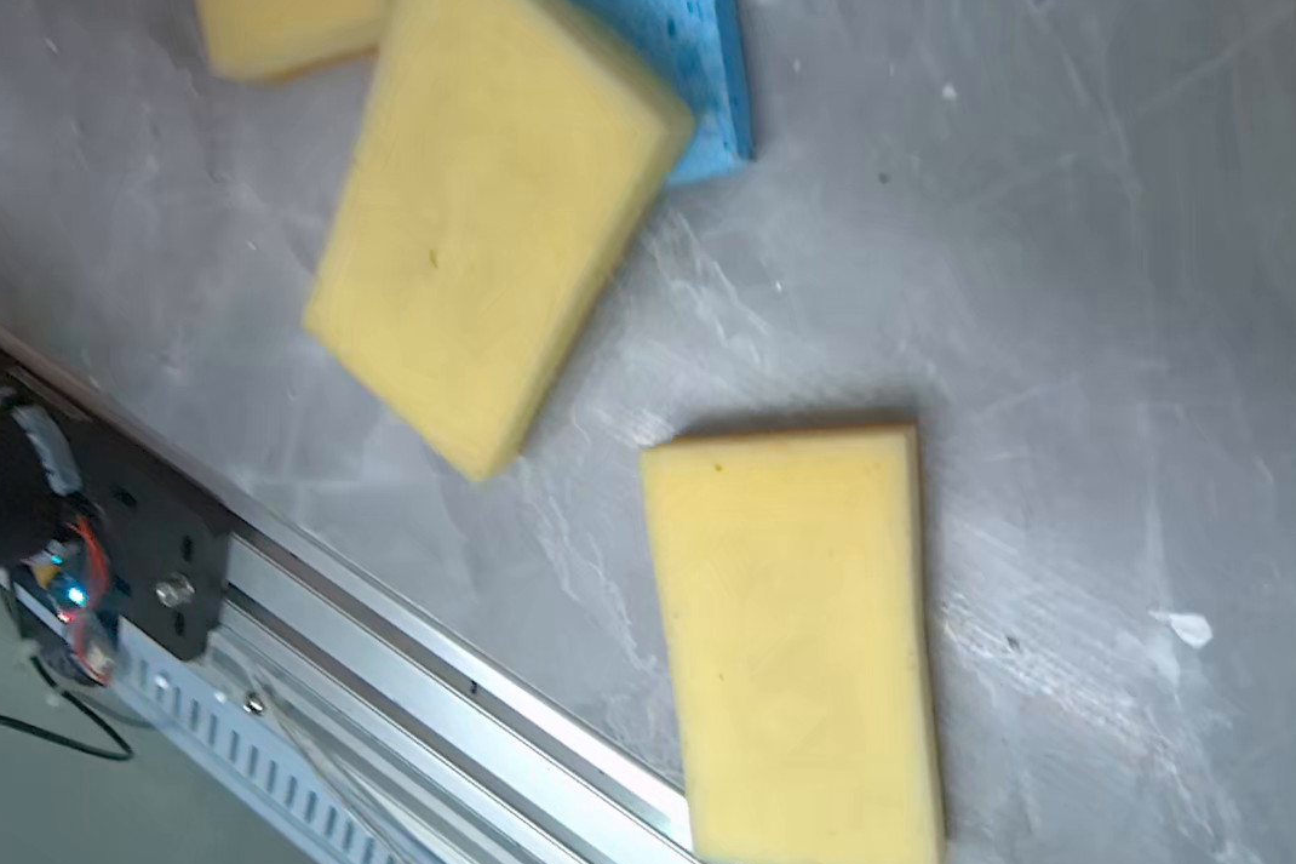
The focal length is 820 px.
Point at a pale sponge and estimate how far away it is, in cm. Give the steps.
Pixel: (785, 519)
Endpoints: (671, 674), (924, 657)
Span in the image = √((924 - 671)² + (674 - 657)²) = 254 px
True span ≈ 6.9 cm
Distance = focal length · true span / span in the image = 820 · 6.9 / 254 = 22.3 cm
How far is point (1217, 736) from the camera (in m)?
0.20
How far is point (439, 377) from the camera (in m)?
0.23
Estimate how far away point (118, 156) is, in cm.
28.7
